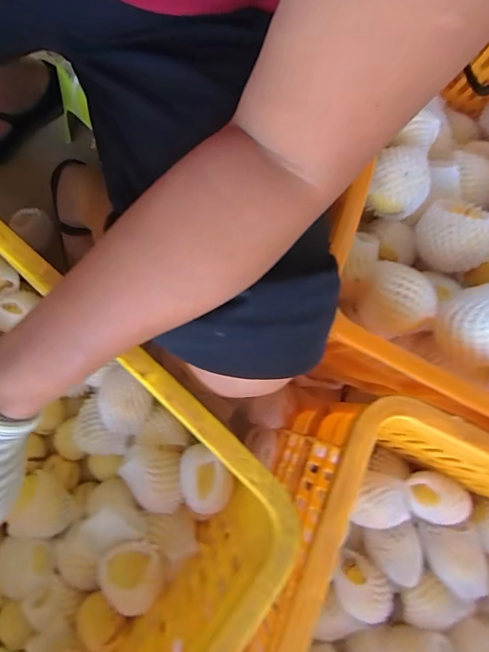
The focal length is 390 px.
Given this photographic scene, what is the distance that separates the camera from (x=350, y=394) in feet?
1.93

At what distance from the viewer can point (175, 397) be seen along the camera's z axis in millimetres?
286

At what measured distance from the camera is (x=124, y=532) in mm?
411

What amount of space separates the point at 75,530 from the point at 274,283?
36.4 cm

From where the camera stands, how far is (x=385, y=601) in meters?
0.51

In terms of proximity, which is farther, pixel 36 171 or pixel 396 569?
pixel 36 171

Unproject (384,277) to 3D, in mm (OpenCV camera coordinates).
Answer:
(125, -48, 375)

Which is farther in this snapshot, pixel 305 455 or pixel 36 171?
pixel 36 171

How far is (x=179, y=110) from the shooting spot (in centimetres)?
31.8

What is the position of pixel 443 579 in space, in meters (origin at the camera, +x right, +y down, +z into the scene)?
(0.218, 0.279, 0.510)

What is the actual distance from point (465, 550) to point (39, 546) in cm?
47.5

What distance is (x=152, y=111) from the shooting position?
12.61 inches

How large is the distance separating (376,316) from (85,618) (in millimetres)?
414

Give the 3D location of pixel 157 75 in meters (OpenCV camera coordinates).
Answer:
(-0.077, -0.221, 0.310)

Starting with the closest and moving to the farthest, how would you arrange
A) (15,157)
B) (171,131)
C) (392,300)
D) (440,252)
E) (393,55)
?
(393,55)
(171,131)
(392,300)
(440,252)
(15,157)

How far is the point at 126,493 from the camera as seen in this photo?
17.12 inches

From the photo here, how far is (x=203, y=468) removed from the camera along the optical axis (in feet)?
1.28

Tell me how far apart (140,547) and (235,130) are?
394 millimetres

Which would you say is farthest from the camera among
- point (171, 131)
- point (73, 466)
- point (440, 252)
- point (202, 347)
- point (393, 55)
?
point (73, 466)

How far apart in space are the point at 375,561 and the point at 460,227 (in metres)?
0.39

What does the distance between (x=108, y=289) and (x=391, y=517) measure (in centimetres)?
43.8

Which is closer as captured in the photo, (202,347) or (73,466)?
(202,347)

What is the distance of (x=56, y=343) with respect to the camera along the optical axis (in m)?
0.21
